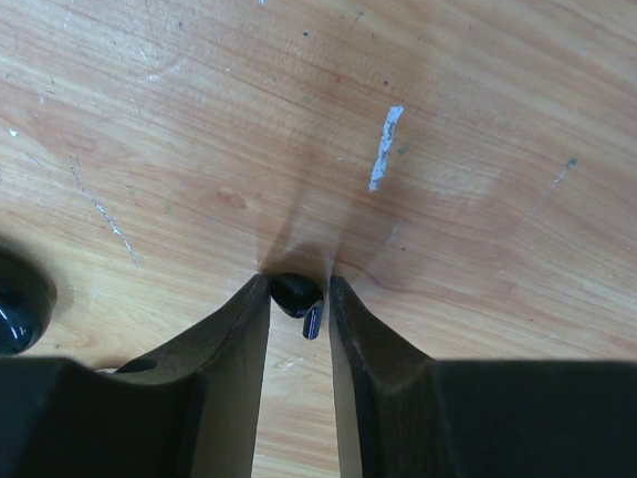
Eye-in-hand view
Camera-to-spot at pixel 90,178 range? Use cm.
12.8 cm

What's the range from the camera to the spot at pixel 62,256? Use cm.
14.9 cm

In terms of distance from the camera, does the spot at pixel 79,3 exceed the spot at pixel 18,291?
no

Is the distance from the camera to the spot at pixel 179,37 smaller than the distance from the camera to the spot at pixel 352,245?
yes

